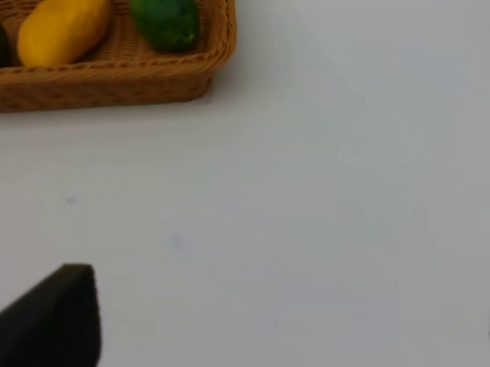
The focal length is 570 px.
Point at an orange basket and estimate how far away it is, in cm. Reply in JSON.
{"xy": [99, 87], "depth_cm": 51.4}
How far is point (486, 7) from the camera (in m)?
0.65
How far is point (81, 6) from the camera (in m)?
0.57
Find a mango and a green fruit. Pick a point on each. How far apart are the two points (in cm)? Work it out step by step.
Mango: at (63, 21), depth: about 55.4 cm
Green fruit: at (166, 12), depth: about 55.9 cm
Gap across the image: about 9.7 cm
Depth gap = 55.9 - 55.4 = 0.5 cm
Straight-line distance = sqrt(gap across the image^2 + depth gap^2) = sqrt(9.7^2 + 0.5^2) = 9.7 cm
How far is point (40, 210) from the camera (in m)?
0.46
